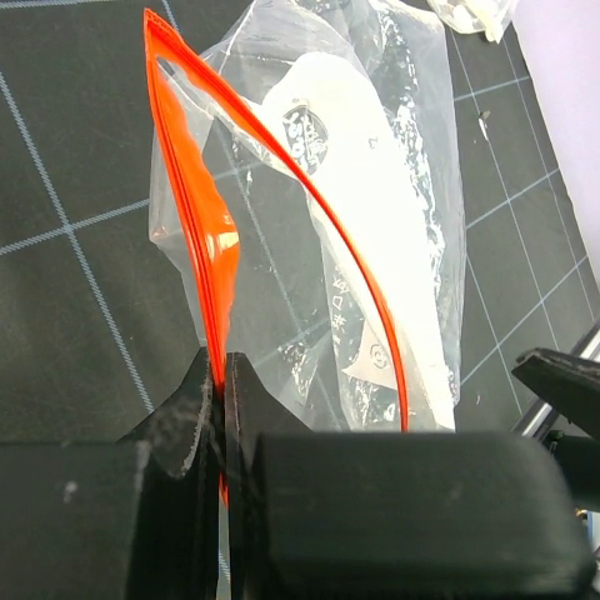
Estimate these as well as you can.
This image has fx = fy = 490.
the zipper near column 208, row 250 depth from viewpoint (centimeters) = 10.8
